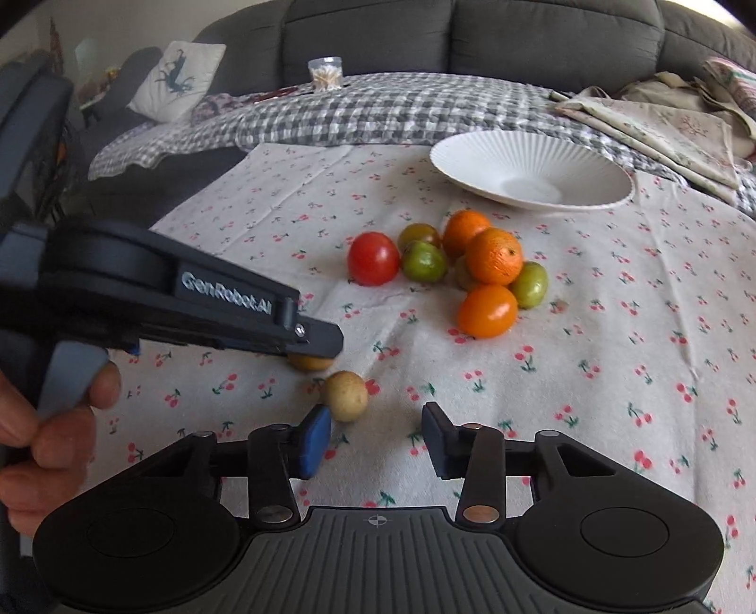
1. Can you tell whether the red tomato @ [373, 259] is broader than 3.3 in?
no
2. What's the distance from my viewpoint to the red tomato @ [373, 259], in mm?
236 mm
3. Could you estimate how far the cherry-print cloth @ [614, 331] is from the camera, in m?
0.193 m
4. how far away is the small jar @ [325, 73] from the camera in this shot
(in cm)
60.8 cm
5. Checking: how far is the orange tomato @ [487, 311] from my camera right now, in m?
0.196 m
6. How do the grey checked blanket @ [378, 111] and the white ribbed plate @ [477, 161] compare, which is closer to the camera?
the white ribbed plate
